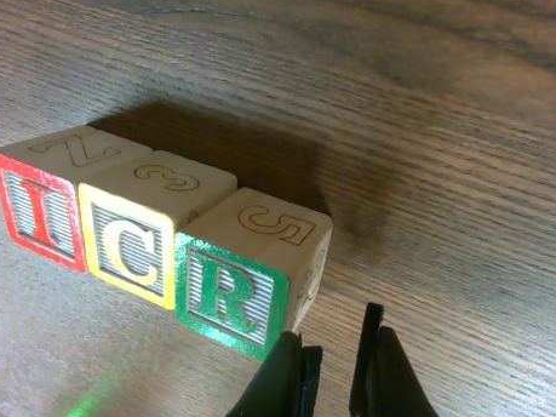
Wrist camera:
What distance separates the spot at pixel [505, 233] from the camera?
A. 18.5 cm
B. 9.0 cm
B.

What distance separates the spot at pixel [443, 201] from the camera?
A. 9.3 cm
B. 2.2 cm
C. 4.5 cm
A.

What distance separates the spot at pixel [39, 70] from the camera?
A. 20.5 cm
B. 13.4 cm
B.

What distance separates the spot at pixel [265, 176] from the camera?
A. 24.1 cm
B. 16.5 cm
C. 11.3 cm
C.

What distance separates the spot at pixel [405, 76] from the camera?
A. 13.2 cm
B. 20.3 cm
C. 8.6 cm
C.

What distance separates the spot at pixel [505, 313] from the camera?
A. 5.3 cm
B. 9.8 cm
B.

